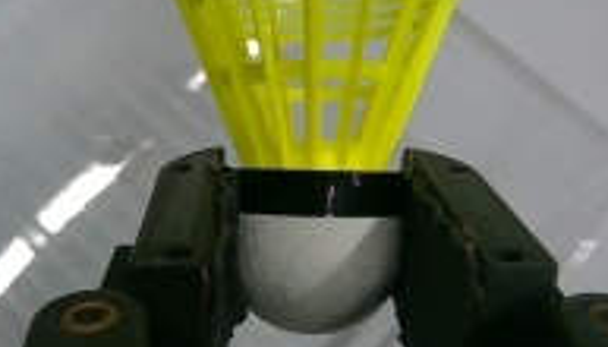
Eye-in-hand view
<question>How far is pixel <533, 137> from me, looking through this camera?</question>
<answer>The camera is 27.4 cm from pixel <533, 137>.</answer>
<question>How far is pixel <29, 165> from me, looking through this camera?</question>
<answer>The camera is 24.8 cm from pixel <29, 165>.</answer>
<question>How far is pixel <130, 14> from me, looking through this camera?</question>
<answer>The camera is 27.2 cm from pixel <130, 14>.</answer>
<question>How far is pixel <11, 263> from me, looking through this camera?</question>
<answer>The camera is 23.7 cm from pixel <11, 263>.</answer>
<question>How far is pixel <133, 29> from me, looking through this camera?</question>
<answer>The camera is 27.0 cm from pixel <133, 29>.</answer>
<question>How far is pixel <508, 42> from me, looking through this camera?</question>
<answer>The camera is 28.6 cm from pixel <508, 42>.</answer>
